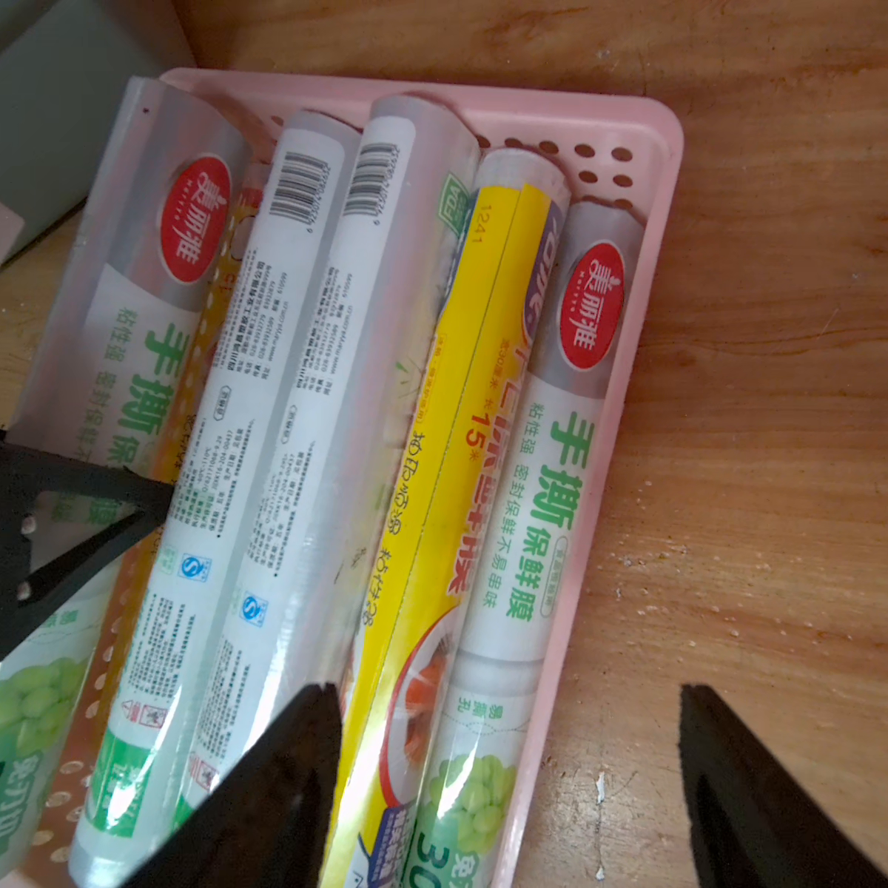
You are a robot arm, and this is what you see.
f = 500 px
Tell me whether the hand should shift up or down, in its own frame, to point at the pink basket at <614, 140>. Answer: The gripper should go up.
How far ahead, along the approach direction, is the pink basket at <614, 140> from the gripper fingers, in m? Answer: Approximately 0.153 m.
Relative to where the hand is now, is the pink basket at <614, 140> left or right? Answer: Looks like right.
